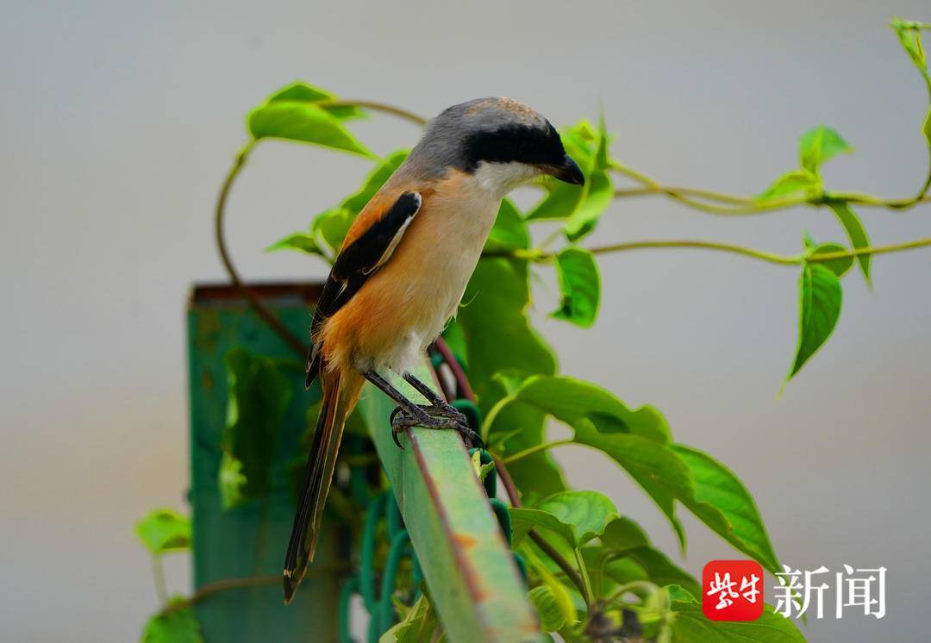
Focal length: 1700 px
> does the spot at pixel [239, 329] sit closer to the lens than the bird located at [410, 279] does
no
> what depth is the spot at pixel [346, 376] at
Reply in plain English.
The distance from the camera to the spot at pixel [346, 376] is 76 centimeters.
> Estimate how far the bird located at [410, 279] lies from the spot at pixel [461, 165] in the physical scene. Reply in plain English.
The vector from the spot at pixel [461, 165] to the bird located at [410, 279] has a length of 5 centimeters.
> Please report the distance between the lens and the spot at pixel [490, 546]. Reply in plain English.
The estimated depth of the spot at pixel [490, 546] from the camera is 49 centimeters.
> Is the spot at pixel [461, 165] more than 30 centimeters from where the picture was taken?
yes
